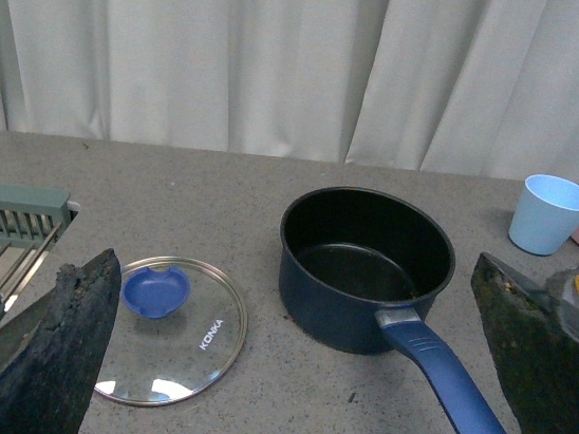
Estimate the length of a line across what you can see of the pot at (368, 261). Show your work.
True span ~ 13.6 cm
Edge pixels: (374, 353), (448, 240)
Span in the image = sqrt((448 - 374)**2 + (353 - 240)**2) = 135 px
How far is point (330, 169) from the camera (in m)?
0.692
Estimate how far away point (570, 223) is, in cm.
50.5
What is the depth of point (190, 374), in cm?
37.3
